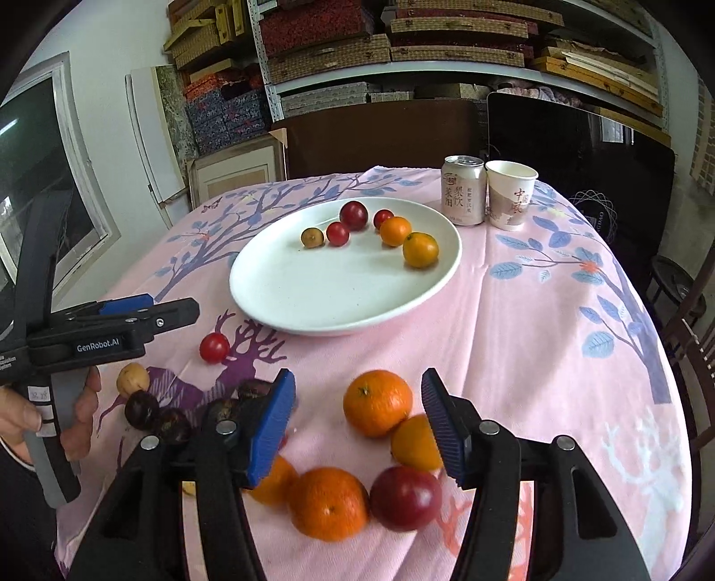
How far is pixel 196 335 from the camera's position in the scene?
0.882 ft

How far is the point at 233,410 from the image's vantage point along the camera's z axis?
0.597 feet

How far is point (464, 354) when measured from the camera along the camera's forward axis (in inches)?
8.20

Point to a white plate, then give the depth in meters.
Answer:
(313, 304), 0.271 meters

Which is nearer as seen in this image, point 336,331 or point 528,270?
point 336,331

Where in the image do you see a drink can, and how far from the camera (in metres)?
(464, 189), 0.313 metres

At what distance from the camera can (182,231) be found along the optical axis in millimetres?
512

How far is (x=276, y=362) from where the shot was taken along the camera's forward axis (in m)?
0.231

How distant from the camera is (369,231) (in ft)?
1.170

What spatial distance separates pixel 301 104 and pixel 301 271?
1.112 metres

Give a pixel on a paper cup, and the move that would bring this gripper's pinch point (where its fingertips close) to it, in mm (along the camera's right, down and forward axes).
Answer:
[510, 195], offset (188, -175, 161)

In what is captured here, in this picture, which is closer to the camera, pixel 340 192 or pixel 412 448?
pixel 412 448

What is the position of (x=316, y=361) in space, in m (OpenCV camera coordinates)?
(-0.036, 0.048, 0.227)

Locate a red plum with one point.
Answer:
(405, 497)

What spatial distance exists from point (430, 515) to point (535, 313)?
19.6 centimetres

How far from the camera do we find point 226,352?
23.5cm

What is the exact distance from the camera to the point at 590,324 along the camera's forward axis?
18.7cm

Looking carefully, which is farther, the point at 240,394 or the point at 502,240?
the point at 502,240

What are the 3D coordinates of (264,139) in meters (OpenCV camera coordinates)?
(-0.434, -0.756, 1.042)

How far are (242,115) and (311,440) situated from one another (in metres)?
1.515

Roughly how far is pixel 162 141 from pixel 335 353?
1.604 m
